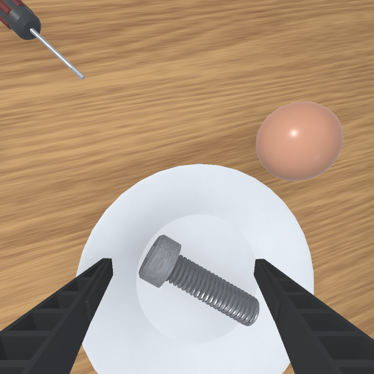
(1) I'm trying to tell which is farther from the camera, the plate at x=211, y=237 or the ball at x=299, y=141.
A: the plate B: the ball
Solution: A
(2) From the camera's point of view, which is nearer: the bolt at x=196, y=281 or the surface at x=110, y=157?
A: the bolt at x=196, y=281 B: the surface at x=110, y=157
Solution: A
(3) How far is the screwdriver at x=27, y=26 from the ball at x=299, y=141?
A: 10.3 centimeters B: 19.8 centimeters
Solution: B
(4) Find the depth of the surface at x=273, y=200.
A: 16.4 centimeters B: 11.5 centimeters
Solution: A
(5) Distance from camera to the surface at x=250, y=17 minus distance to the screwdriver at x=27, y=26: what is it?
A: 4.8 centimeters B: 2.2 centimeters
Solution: A
